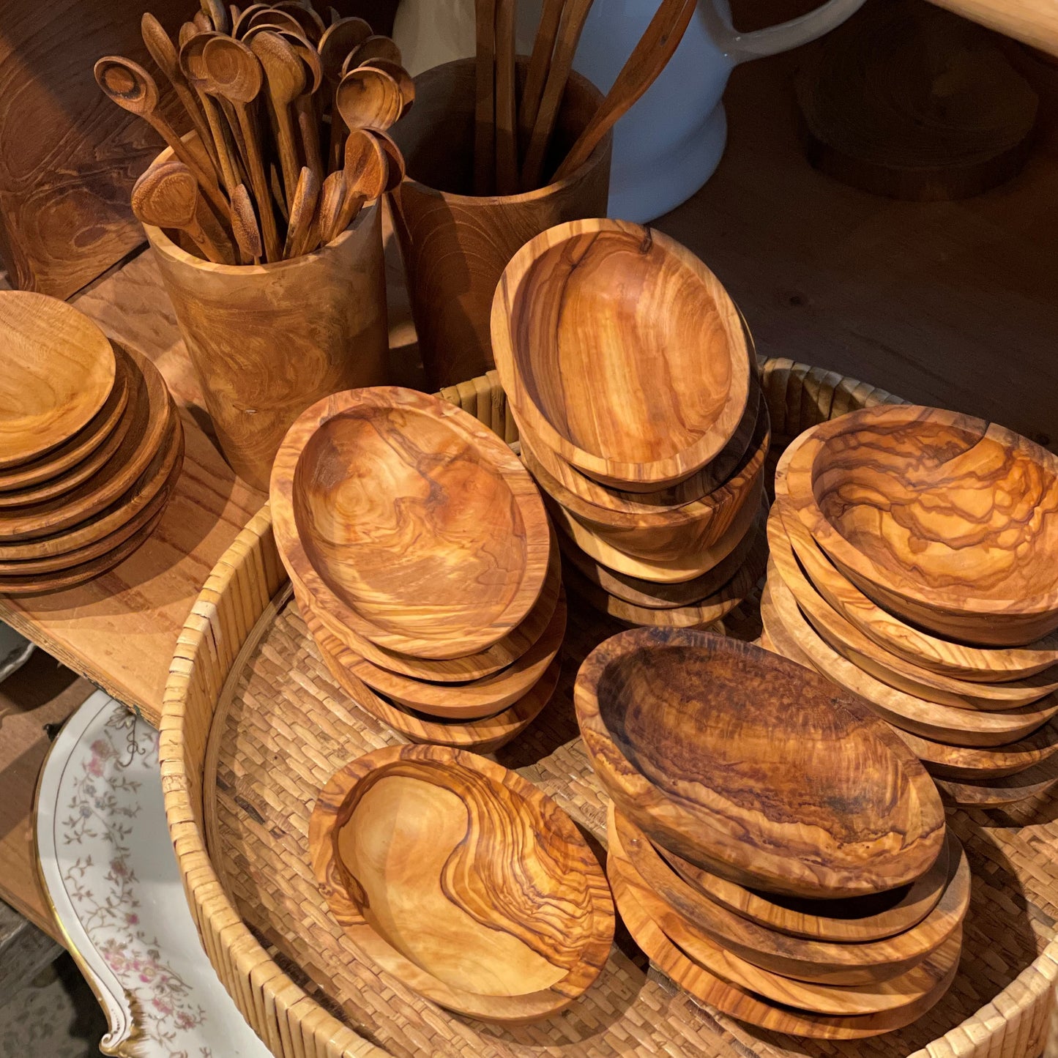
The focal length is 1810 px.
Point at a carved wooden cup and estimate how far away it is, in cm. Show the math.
Location: (471, 223)
Opposite edges: (430, 382), (522, 64)
Apparent span = sqrt((522 - 430)**2 + (382 - 64)**2) = 331 px
Actual span ~ 14.6 cm
Depth = focal length * actual span / apparent span = 1810 * 14.6 / 331 = 79.8 cm
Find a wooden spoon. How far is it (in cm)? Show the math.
Location: (242, 93)
Opposite edges: (223, 36), (278, 258)
Apparent span = sqrt((278 - 223)**2 + (258 - 36)**2) = 229 px
Actual span ~ 8.7 cm
Depth = focal length * actual span / apparent span = 1810 * 8.7 / 229 = 68.8 cm
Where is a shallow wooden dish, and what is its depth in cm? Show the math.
Location: (745, 796)
Opposite edges: (580, 676), (936, 857)
Apparent span = sqrt((936 - 580)**2 + (857 - 676)**2) = 399 px
Actual span ~ 13.9 cm
Depth = focal length * actual span / apparent span = 1810 * 13.9 / 399 = 63.1 cm
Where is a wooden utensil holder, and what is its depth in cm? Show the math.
Location: (277, 332)
Opposite edges: (207, 405), (379, 234)
Apparent span = sqrt((379 - 207)**2 + (405 - 234)**2) = 243 px
Actual span ~ 10.2 cm
Depth = focal length * actual span / apparent span = 1810 * 10.2 / 243 = 76.0 cm
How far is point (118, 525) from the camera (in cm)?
79.9
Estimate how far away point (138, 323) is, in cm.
93.7
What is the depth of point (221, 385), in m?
0.79
